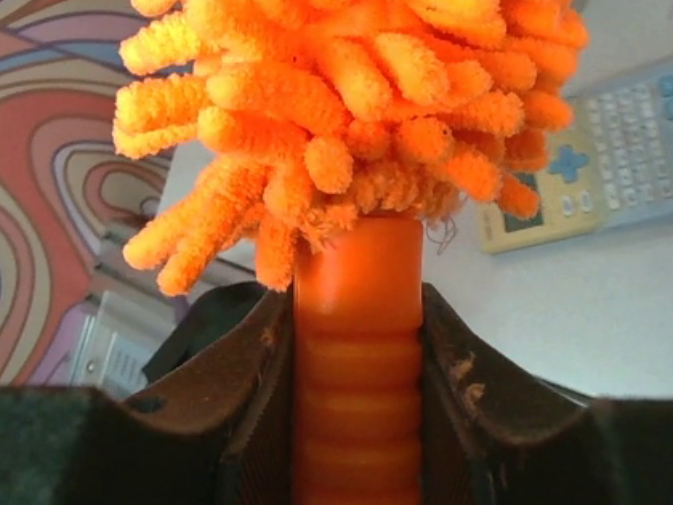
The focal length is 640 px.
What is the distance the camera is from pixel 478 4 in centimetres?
9.4

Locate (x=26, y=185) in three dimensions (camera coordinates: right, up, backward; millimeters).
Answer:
(-257, 56, -535)

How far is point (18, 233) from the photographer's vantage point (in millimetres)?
540

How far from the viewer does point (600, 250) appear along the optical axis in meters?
0.337

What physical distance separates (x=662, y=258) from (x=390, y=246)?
10.28 inches

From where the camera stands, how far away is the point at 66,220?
0.569 m

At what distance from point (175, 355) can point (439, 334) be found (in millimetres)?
221

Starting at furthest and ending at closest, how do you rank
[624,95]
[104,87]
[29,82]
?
[104,87] > [29,82] > [624,95]

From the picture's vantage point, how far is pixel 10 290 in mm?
547

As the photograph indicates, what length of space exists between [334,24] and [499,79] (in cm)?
3.0

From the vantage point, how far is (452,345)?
0.102 metres

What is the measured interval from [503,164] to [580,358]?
248 millimetres

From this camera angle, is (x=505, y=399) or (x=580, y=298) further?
(x=580, y=298)

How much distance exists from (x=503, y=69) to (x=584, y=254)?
262mm

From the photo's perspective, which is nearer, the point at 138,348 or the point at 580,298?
the point at 580,298

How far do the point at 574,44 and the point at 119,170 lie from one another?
540 mm

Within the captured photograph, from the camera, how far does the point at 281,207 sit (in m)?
0.099

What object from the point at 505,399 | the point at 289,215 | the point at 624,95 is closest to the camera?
the point at 505,399

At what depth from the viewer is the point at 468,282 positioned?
1.246 ft

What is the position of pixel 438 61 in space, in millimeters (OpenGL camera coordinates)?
(15, 29, -94)

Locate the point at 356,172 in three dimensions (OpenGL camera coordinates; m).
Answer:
(0.003, 0.013, -0.103)

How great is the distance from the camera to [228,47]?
0.094 metres
